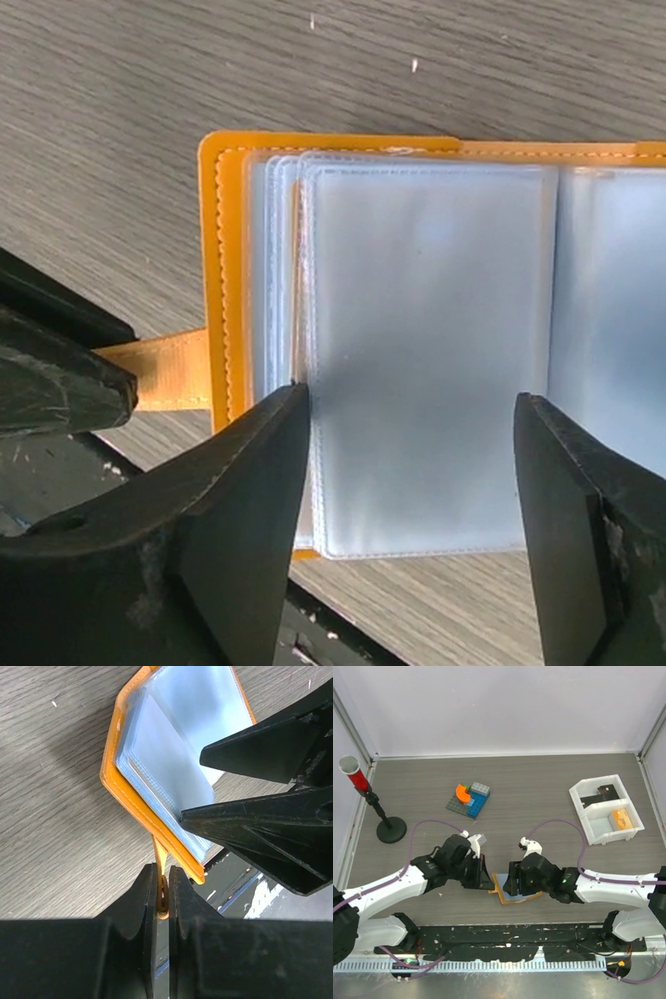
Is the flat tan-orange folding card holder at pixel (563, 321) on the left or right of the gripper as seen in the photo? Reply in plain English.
Hmm, right.

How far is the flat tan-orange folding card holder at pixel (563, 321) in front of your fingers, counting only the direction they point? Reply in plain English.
1.6 cm from the fingertips.

